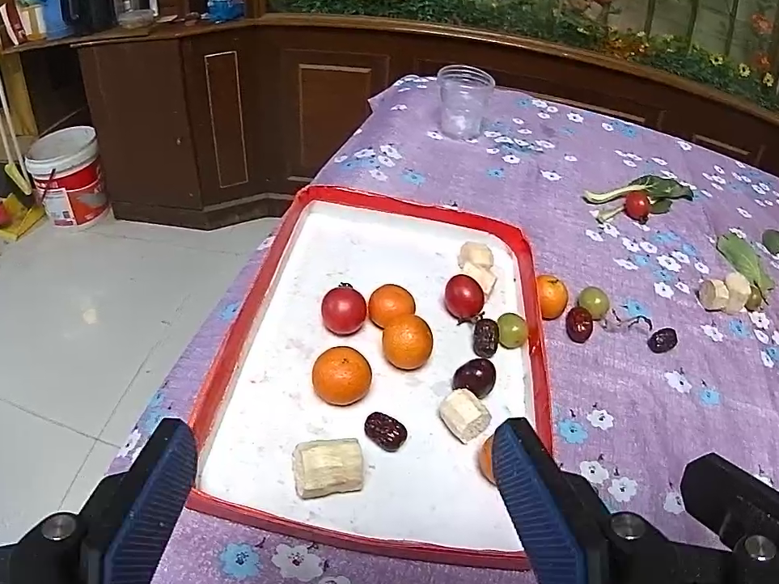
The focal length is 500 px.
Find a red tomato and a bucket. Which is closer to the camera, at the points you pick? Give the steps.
Red tomato: at (343, 302), depth: about 34.4 cm
Bucket: at (65, 167), depth: about 160.5 cm
Depths: 34.4 < 160.5
Closer: red tomato
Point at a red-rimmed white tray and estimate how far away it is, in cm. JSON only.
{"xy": [424, 504], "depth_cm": 26.4}
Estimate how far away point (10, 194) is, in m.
1.827
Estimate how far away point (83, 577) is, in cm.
6.3
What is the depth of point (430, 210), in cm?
43.7
